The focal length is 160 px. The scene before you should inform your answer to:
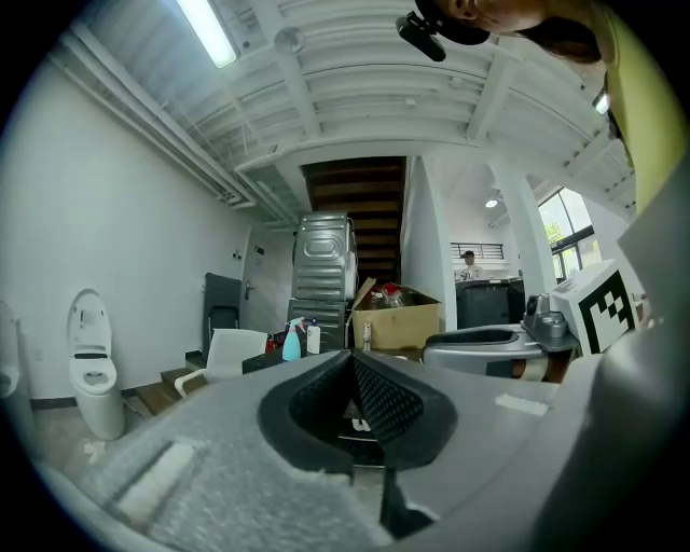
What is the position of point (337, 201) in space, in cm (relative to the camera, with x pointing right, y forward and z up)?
(-12.6, 213.4, 100.3)

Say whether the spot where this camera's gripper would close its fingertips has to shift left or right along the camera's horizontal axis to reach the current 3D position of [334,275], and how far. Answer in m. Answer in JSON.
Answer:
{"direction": "left", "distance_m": 0.111}

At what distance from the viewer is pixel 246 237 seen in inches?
100.16

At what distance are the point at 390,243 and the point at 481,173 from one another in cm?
198.5

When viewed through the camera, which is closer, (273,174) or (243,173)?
(243,173)

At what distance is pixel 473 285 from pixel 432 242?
52.9cm

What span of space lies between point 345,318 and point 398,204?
165.4 cm

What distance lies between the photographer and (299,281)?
1.374 m

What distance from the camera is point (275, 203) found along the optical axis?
7.562 feet

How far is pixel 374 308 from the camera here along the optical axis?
1.253m

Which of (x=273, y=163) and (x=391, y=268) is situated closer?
(x=273, y=163)

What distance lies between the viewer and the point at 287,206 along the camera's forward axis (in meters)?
2.456

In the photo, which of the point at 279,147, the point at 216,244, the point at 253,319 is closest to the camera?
the point at 279,147

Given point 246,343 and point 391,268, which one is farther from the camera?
point 391,268

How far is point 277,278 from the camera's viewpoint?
355.2cm

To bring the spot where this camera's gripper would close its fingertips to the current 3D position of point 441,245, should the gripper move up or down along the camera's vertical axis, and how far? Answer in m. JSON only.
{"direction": "up", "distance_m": 0.287}

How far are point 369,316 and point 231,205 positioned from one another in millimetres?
2644

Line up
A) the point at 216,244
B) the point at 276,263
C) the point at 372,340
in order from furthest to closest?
1. the point at 276,263
2. the point at 216,244
3. the point at 372,340

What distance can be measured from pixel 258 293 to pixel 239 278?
1.836ft

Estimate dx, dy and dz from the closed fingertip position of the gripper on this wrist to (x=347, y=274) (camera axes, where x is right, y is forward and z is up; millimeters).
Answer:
(-3, 1261, 47)

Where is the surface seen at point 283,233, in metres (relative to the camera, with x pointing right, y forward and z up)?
(-1.567, 3.771, 0.986)

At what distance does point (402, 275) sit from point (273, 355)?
2.622m

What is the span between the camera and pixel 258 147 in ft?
4.925

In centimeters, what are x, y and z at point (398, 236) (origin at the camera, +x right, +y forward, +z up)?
(76.4, 233.8, 55.3)

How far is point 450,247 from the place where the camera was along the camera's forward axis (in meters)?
1.211

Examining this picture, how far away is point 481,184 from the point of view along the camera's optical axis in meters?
2.201

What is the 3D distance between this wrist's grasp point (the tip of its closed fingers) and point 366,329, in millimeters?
881
